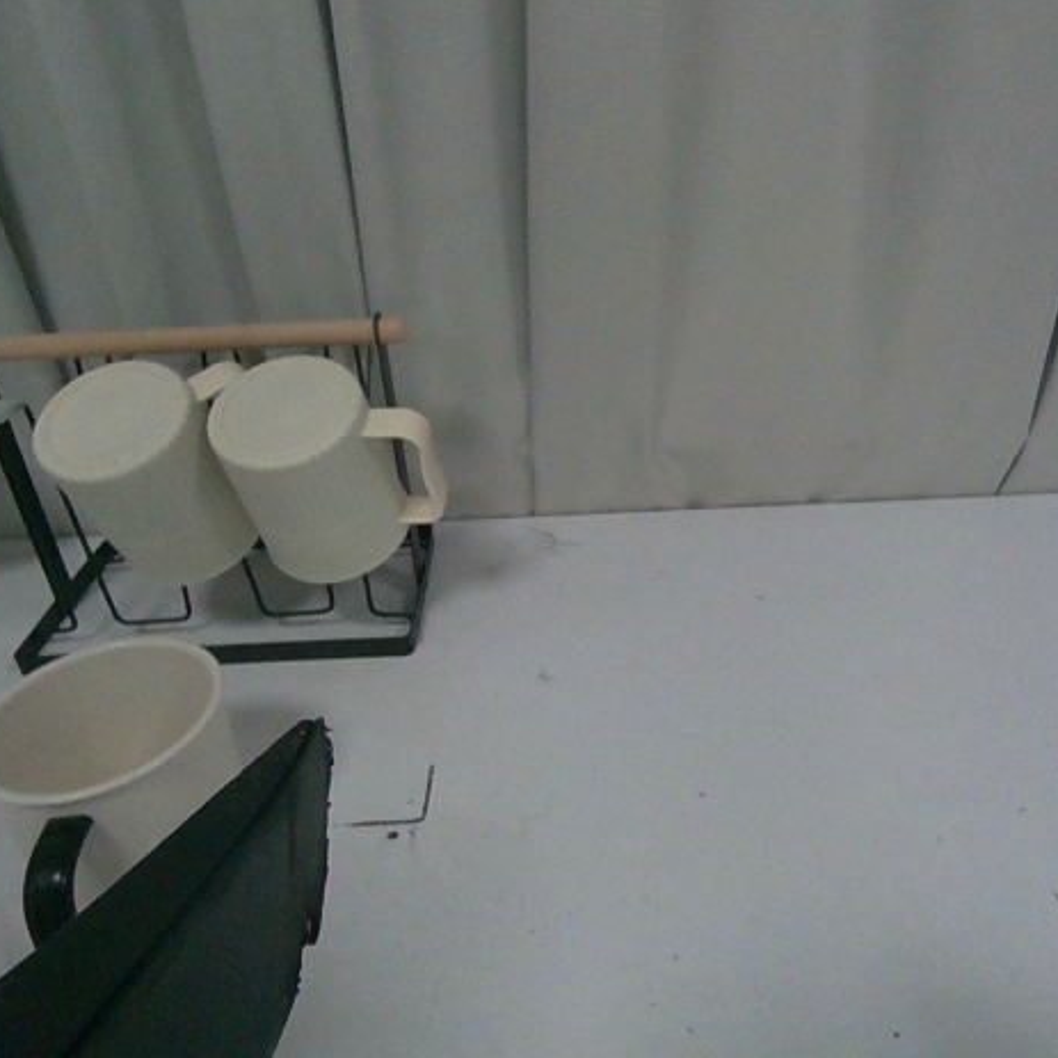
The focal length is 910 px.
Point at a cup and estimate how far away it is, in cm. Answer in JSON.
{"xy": [298, 439], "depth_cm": 42.5}
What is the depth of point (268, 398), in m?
0.438
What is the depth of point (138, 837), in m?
0.337
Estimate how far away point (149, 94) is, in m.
0.474
